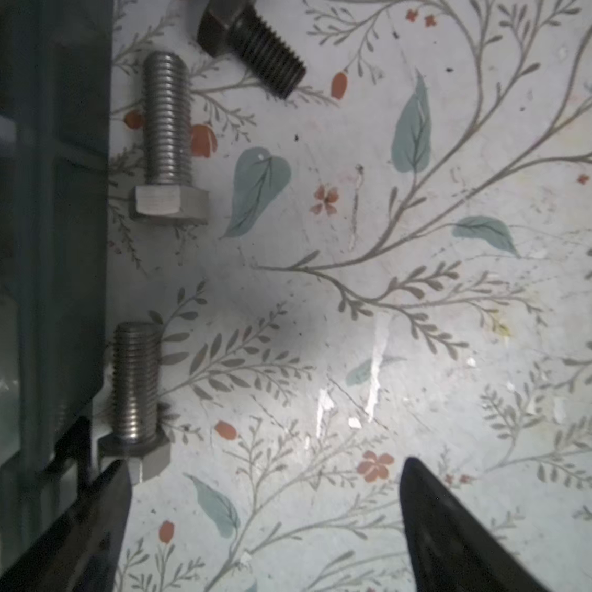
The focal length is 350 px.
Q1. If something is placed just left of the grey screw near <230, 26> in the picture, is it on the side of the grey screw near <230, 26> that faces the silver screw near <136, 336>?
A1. Yes.

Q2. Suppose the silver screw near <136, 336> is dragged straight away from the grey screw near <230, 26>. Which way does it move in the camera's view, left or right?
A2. Left.

